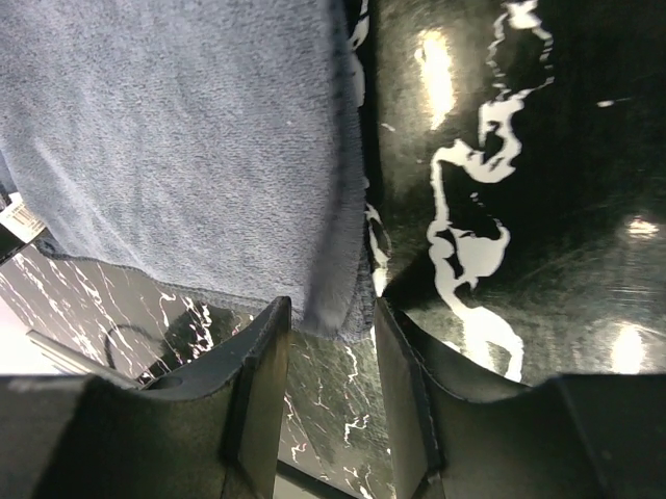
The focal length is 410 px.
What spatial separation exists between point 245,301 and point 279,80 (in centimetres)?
10.8

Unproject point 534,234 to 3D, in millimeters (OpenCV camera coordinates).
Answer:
(51, -5, 104)

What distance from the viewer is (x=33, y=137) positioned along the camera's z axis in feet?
0.659

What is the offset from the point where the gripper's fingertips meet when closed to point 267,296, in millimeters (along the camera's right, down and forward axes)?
(-28, -1, 28)

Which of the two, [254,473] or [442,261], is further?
[442,261]

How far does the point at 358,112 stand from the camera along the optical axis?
0.366 feet

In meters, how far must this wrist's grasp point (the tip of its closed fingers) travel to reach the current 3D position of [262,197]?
0.047

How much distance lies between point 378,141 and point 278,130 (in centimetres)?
3.2

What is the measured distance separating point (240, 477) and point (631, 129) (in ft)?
0.331

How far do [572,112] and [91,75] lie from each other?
167 mm

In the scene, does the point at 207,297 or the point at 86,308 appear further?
the point at 86,308

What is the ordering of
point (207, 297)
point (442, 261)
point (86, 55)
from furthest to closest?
point (207, 297)
point (86, 55)
point (442, 261)

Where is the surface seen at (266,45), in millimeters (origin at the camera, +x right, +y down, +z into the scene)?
(-19, -57, 109)

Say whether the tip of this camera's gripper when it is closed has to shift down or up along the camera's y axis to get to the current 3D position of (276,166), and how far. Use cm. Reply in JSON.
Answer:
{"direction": "up", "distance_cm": 4.8}

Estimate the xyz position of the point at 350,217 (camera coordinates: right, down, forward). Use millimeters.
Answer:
(4, -12, 131)

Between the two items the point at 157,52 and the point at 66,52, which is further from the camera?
the point at 66,52

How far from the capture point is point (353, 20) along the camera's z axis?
3.89 inches

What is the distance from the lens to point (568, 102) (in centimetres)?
8.4

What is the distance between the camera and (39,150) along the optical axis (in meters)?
0.205

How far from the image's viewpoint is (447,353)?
0.092m

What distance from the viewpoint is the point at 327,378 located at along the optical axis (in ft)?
0.670

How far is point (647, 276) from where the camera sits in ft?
0.311

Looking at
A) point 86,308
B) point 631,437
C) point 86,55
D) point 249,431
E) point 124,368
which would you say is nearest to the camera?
point 631,437

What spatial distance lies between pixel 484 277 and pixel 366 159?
0.049 metres

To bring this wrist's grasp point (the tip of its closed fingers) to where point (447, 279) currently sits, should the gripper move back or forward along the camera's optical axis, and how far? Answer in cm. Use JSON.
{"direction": "back", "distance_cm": 2.2}

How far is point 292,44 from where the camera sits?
4.15 inches

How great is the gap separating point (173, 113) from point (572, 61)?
0.124m
